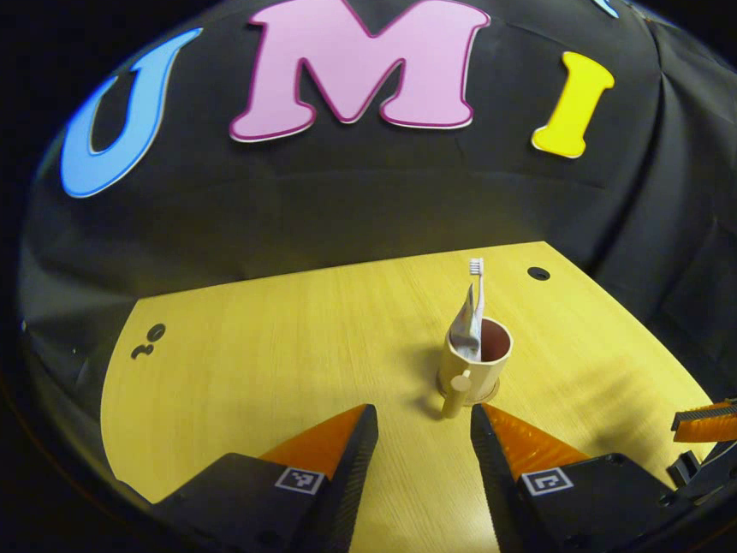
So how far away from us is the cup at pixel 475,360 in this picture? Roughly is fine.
Roughly 10in.

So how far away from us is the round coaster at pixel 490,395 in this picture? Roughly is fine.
Roughly 12in.

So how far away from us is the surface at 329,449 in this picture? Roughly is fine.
Roughly 4in.

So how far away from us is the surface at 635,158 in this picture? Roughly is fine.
Roughly 16in.

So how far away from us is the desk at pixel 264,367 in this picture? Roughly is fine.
Roughly 15in.

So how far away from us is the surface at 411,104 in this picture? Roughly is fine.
Roughly 13in.

